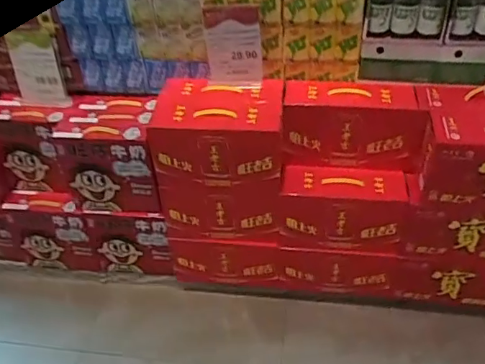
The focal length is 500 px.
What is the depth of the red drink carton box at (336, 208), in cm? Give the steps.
Edges: (278, 204), (407, 212)
Real span ≈ 35.2 cm
Span in the image = √((407 - 278)² + (212 - 204)²) = 129 px
Distance from the camera = focal length × real span / span in the image = 500 × 35.2 / 129 = 136.4 cm
